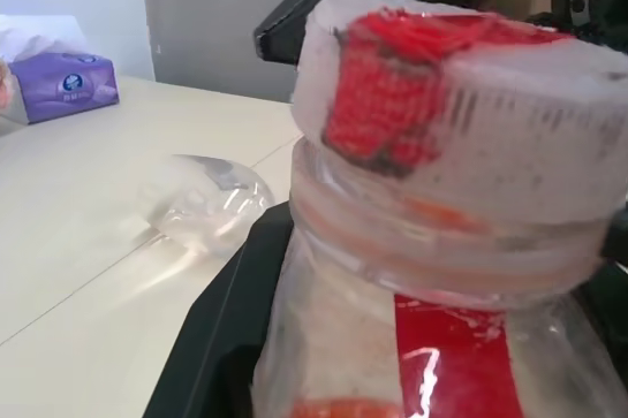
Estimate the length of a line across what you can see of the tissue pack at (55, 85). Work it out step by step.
Actual size ~ 7.8 cm
Endpoints: (48, 53), (63, 116)
Apparent size = sqrt((63 - 48)**2 + (116 - 53)**2) = 65 px
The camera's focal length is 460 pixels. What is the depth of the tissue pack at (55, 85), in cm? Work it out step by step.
Depth = focal length * actual size / apparent size = 460 * 7.8 / 65 = 55.2 cm
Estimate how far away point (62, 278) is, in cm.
29.1
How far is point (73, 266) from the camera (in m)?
0.302
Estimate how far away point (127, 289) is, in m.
0.285
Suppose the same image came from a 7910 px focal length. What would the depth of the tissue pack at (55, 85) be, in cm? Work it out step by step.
Depth = focal length * actual size / apparent size = 7910 * 7.8 / 65 = 949.2 cm
